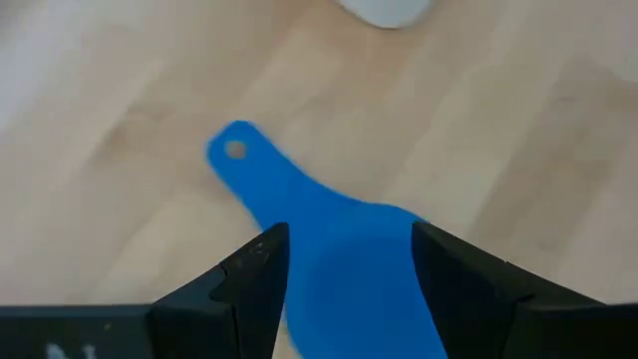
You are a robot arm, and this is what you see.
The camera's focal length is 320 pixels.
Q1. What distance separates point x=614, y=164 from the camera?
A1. about 17.2 cm

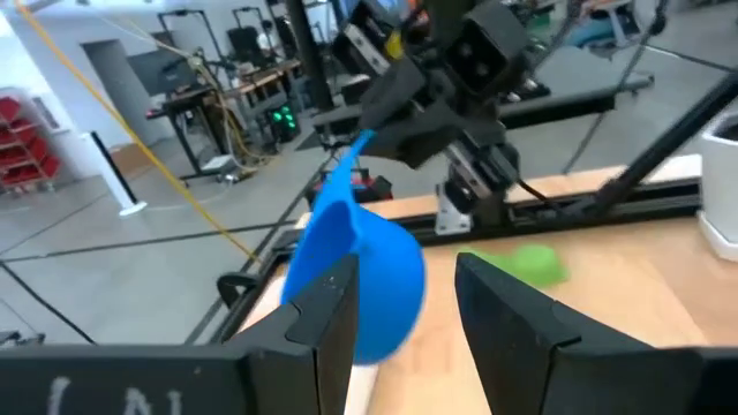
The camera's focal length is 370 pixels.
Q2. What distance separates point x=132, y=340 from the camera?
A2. about 197.1 cm

